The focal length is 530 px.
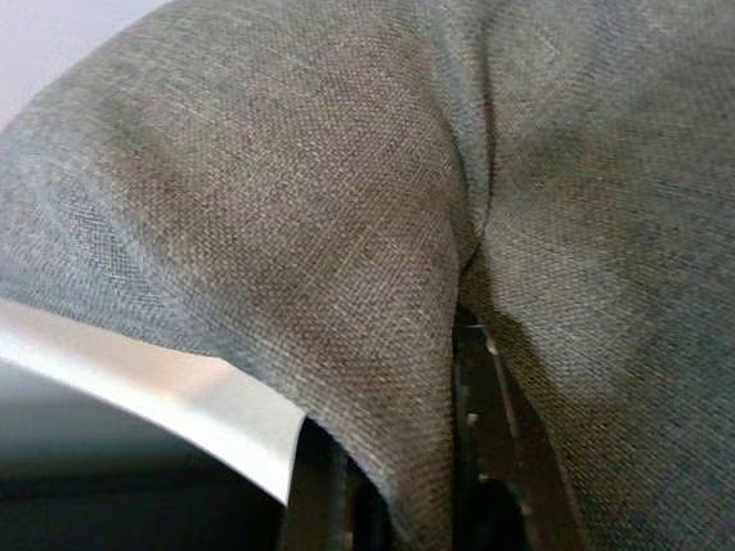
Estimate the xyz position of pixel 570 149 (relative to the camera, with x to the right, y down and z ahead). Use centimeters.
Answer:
(3.9, -2.4, 9.9)

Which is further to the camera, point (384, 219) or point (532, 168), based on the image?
point (532, 168)

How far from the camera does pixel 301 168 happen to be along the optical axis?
7.8cm

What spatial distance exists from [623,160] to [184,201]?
0.075m

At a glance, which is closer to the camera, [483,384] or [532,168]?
[483,384]

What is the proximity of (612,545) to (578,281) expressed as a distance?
41mm

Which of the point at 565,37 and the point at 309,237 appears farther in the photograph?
the point at 565,37

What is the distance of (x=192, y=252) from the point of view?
0.070 metres

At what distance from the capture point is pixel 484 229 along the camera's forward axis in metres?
0.103

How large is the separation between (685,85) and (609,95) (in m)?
0.013

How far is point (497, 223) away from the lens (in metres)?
0.103

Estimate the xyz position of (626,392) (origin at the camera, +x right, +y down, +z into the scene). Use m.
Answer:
(0.040, 0.018, 0.082)

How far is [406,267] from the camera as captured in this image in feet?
0.247

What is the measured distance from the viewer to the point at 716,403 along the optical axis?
0.077 metres

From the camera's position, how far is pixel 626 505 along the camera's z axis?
0.078m

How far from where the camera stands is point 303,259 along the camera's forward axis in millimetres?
72

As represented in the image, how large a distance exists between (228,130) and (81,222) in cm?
2.5

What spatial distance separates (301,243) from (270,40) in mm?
41

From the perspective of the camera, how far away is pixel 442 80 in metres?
0.101

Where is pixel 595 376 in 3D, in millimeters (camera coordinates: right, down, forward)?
(36, 16, 84)

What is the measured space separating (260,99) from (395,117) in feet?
0.077
